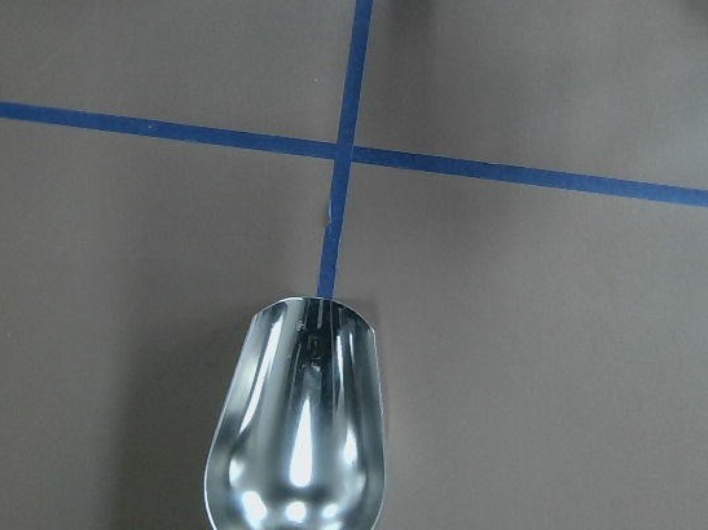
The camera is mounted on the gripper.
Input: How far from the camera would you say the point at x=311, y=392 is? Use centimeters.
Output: 34 cm
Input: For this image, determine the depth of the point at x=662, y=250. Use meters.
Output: 0.36 m
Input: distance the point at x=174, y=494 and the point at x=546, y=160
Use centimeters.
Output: 30 cm
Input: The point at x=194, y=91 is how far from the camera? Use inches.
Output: 14 in
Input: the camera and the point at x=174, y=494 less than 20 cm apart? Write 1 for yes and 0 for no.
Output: 0
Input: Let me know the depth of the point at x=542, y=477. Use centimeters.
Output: 36 cm
